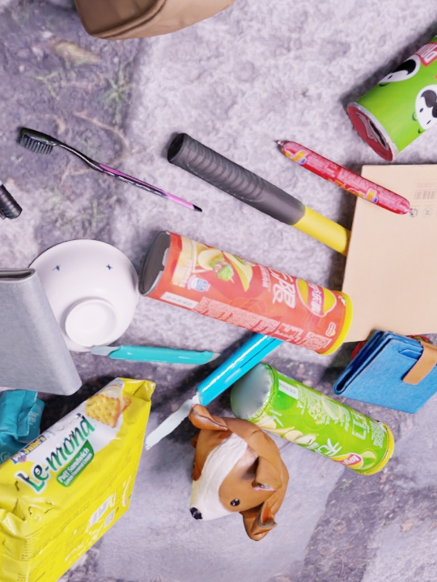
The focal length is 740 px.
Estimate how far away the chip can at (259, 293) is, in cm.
75.5
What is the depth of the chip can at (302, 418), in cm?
87.9
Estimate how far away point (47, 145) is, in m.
0.685
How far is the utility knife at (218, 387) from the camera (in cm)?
80.9
